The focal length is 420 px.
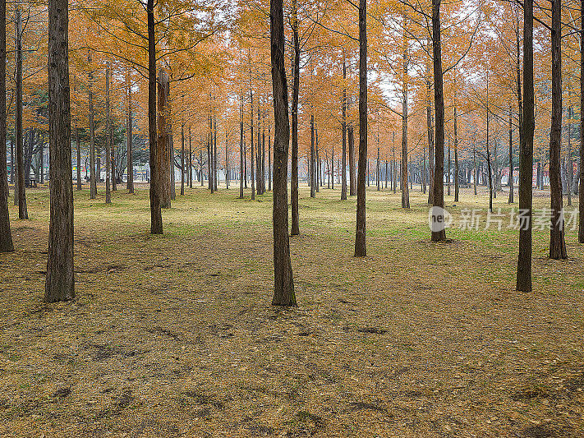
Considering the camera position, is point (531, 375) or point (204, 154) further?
point (204, 154)

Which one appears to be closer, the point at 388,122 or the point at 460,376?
the point at 460,376

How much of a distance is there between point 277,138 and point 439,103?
653 centimetres

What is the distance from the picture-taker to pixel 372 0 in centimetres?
1169

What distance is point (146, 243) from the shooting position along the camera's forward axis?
1040 cm

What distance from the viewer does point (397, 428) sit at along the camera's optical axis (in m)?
2.92

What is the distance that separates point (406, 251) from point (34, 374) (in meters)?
8.10

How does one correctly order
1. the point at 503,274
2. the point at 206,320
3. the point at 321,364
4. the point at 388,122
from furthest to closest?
the point at 388,122
the point at 503,274
the point at 206,320
the point at 321,364

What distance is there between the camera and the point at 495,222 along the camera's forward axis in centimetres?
1645

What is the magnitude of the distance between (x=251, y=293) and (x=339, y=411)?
343 cm

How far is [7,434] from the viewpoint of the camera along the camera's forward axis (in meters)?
2.76

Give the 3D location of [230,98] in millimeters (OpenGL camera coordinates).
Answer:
(-3895, 7616, -26318)

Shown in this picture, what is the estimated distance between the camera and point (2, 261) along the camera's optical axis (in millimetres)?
7803

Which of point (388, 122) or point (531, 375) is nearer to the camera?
point (531, 375)

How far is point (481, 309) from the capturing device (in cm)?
576

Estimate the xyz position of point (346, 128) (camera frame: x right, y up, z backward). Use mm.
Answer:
(3089, 5166, -24022)

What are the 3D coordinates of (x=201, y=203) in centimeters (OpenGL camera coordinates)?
(-504, 87, -2319)

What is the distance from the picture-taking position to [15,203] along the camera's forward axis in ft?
56.3

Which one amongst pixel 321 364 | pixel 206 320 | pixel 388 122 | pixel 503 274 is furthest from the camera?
pixel 388 122

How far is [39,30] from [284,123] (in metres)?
18.8

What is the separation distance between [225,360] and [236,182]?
240ft

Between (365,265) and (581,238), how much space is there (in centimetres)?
631

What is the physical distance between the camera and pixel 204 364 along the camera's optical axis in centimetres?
392
